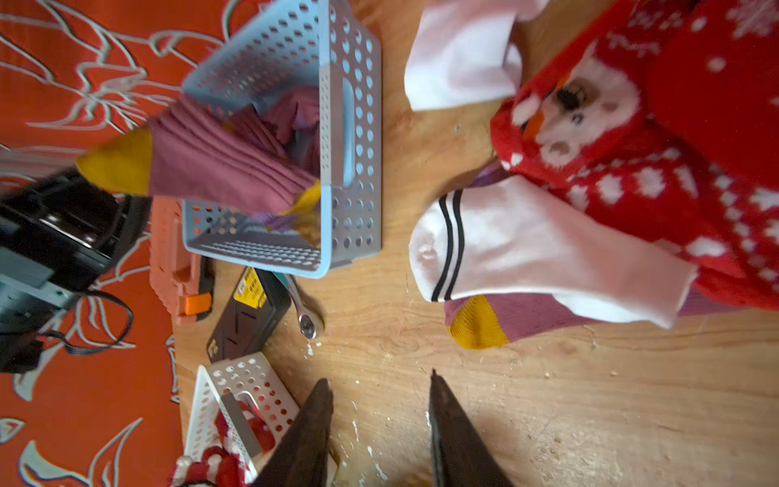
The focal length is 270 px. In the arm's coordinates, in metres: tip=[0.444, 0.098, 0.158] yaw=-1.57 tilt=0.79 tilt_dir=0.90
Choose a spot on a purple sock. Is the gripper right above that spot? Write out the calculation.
Purple sock: at (476, 323)
Spot straight below the gripper: (497, 310)
Offset right in the image ≈ -0.014 m
Offset up in the image ≈ -0.011 m
Image right, in the arm's axes = (cos(yaw), sin(yaw)) = (cos(-1.57), sin(-1.57)) = (0.001, -1.000)
Image up, in the arm's axes = (-sin(yaw), cos(yaw)) = (1.000, 0.001)
Move = offset right × image right + offset up × image up = -0.014 × (0.001, -1.000) + (-0.011) × (1.000, 0.001) = (-0.011, 0.014) m
New position = tip + move = (0.444, 0.098) + (-0.011, 0.014) = (0.433, 0.112) m
Length of the move = √((-0.011)² + 0.014²) = 0.018 m
Lined up (within 0.02 m)? 0.018 < 0.02, so yes
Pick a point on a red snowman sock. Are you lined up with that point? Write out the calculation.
Red snowman sock: at (611, 126)
Spot straight below the gripper: (497, 310)
Offset right in the image ≈ 0.063 m
Offset up in the image ≈ 0.101 m
Image right, in the arm's axes = (cos(yaw), sin(yaw)) = (cos(-1.57), sin(-1.57)) = (0.001, -1.000)
Image up, in the arm's axes = (-sin(yaw), cos(yaw)) = (1.000, 0.001)
Move = offset right × image right + offset up × image up = 0.063 × (0.001, -1.000) + 0.101 × (1.000, 0.001) = (0.101, -0.063) m
New position = tip + move = (0.444, 0.098) + (0.101, -0.063) = (0.545, 0.035) m
Length of the move = √(0.101² + (-0.063)²) = 0.119 m
Lined up (within 0.02 m)? 0.119 ≥ 0.02, so no
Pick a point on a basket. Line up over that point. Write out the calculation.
Basket: at (350, 236)
Spot straight below the gripper: (497, 310)
Offset right in the image ≈ -0.102 m
Offset up in the image ≈ 0.050 m
Image right, in the arm's axes = (cos(yaw), sin(yaw)) = (cos(-1.57), sin(-1.57)) = (0.001, -1.000)
Image up, in the arm's axes = (-sin(yaw), cos(yaw)) = (1.000, 0.001)
Move = offset right × image right + offset up × image up = -0.102 × (0.001, -1.000) + 0.050 × (1.000, 0.001) = (0.050, 0.102) m
New position = tip + move = (0.444, 0.098) + (0.050, 0.102) = (0.494, 0.200) m
Length of the move = √(0.050² + 0.102²) = 0.114 m
Already lined up (within 0.02 m)? 0.114 ≥ 0.02, so no
